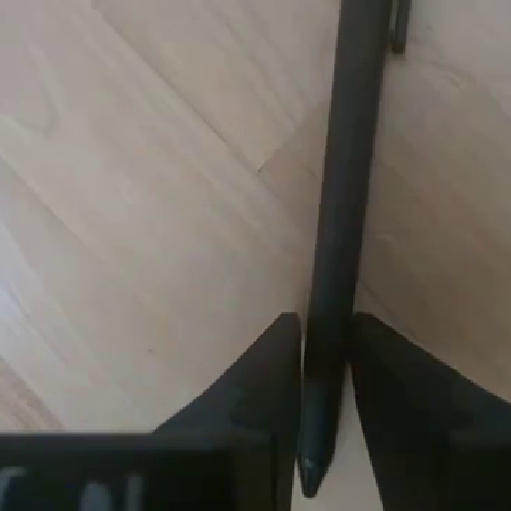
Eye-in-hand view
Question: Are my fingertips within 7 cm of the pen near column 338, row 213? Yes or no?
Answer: yes

